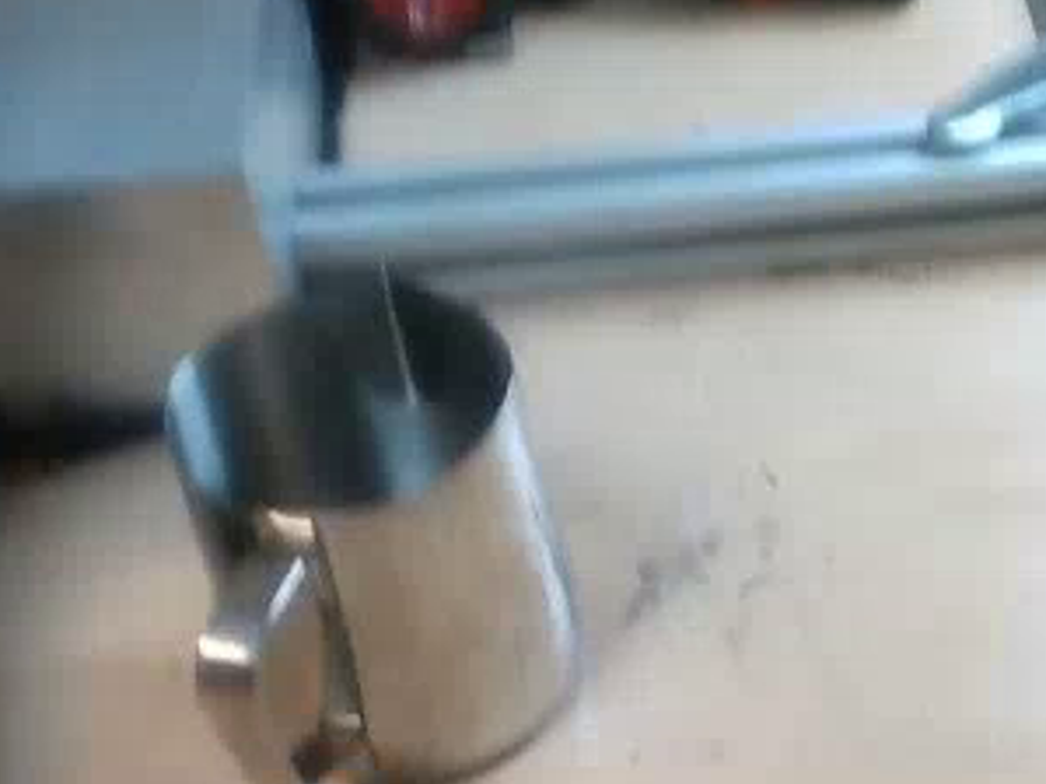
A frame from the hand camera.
the steel mug depth value - 48.3 cm
the steel mug width (real) - 7.0 cm
the steel mug length - 10.9 cm
